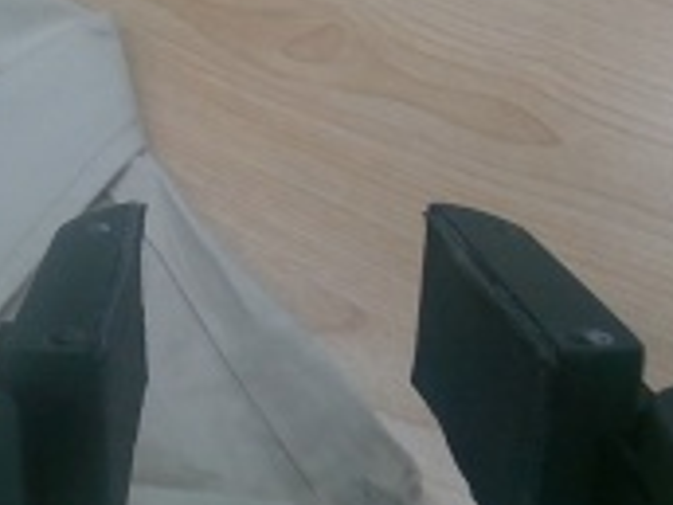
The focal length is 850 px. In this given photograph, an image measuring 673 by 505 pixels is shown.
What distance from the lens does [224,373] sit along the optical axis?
14.7 cm

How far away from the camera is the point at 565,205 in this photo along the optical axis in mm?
173

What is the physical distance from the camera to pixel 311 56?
7.76 inches

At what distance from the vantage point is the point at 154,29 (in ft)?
0.667

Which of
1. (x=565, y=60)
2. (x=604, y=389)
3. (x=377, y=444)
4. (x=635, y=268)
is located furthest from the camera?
(x=565, y=60)

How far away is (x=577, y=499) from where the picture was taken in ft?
0.258

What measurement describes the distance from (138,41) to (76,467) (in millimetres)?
149

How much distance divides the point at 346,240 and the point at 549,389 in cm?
9.6

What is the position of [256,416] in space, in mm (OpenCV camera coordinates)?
(-14, 28, 145)

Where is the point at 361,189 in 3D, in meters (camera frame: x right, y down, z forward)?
(0.005, -0.013, 0.176)

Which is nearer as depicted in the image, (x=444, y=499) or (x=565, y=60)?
(x=444, y=499)

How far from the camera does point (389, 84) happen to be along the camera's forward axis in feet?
0.630

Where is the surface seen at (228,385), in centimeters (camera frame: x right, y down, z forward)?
(-1.9, 2.3, 14.7)

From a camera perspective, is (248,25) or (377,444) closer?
(377,444)

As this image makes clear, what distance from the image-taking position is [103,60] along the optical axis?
180 mm

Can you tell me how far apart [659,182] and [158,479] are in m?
0.112

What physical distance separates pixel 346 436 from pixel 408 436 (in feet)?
0.041

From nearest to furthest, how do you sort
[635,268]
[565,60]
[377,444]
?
[377,444] → [635,268] → [565,60]

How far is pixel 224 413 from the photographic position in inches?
5.73

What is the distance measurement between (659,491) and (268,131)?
129 mm

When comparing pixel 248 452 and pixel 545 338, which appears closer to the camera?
pixel 545 338

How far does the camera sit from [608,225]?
6.71 inches

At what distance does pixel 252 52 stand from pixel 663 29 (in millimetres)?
92
